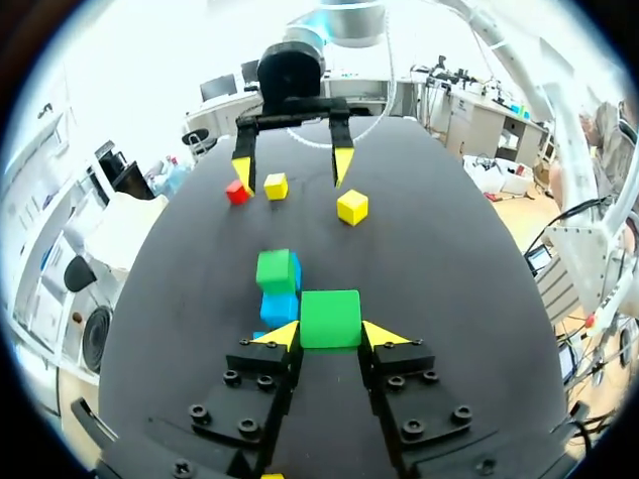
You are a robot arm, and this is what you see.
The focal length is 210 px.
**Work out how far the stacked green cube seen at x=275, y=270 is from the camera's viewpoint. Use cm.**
18.5 cm

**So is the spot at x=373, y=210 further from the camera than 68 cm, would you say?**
no

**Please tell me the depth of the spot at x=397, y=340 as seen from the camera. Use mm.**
79 mm

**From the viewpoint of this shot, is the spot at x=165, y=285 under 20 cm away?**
no

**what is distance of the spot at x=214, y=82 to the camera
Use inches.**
85.2 in

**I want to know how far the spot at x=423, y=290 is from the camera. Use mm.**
214 mm

